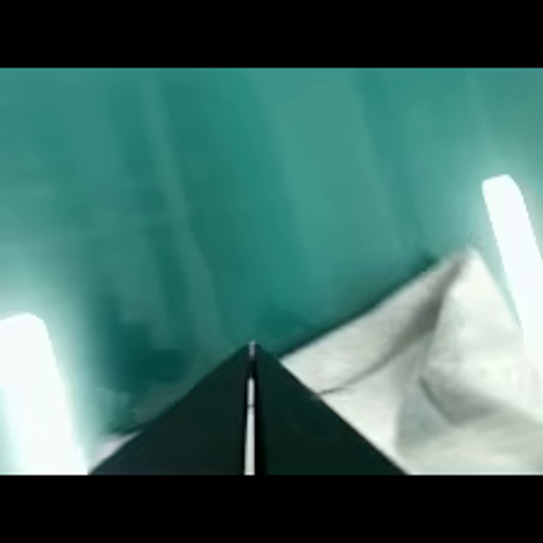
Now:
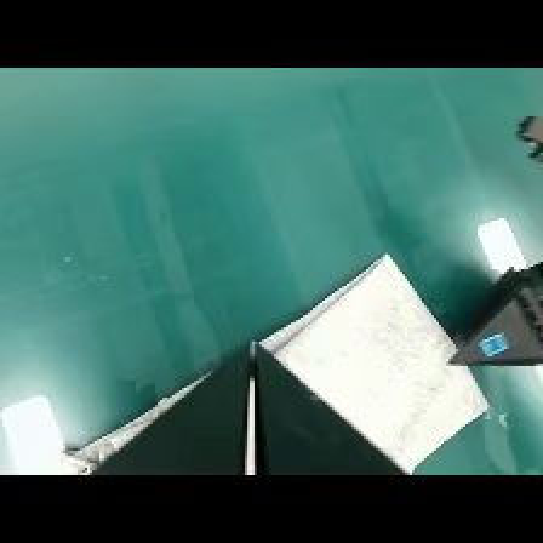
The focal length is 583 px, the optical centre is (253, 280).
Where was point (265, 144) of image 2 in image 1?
[351, 100]
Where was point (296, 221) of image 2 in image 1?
[377, 195]
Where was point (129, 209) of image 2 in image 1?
[192, 162]
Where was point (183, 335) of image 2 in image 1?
[240, 314]
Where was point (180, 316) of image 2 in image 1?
[239, 291]
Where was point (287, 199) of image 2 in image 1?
[369, 168]
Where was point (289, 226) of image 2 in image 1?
[368, 200]
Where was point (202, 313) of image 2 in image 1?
[264, 291]
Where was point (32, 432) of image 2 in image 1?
[68, 408]
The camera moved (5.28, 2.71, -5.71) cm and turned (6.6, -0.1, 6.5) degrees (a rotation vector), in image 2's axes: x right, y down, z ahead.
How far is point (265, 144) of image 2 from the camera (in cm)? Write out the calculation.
Match in image 1: (351, 100)
Lens distortion: small
Without the rotation = (351, 100) rotated by (-6.6, 0.1, -6.5) degrees = (333, 162)
Disparity in x = 333 − 265 = 68 px
Pixels from centre = 333 − 253 = 80 px
Depth = (focal length × move right − pixels from centre × move ahead) ÷ disparity = (583 × 5.28 − 80 × (-5.71)) ÷ 68 = (3078.24 − (-456.8)) ÷ 68 = 3535.04 ÷ 68 = 52.0 cm
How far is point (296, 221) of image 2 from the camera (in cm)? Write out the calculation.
Match in image 1: (377, 195)
Lens distortion: small
Without the rotation = (377, 195) rotated by (-6.6, 0.1, -6.5) degrees = (370, 249)
Disparity in x = 370 − 296 = 74 px
Pixels from centre = 370 − 253 = 117 px
Depth = (focal length × move right − pixels from centre × move ahead) ÷ disparity = (583 × 5.28 − 117 × (-5.71)) ÷ 74 = (3078.24 − (-668.07)) ÷ 74 = 3746.31 ÷ 74 = 50.6 cm
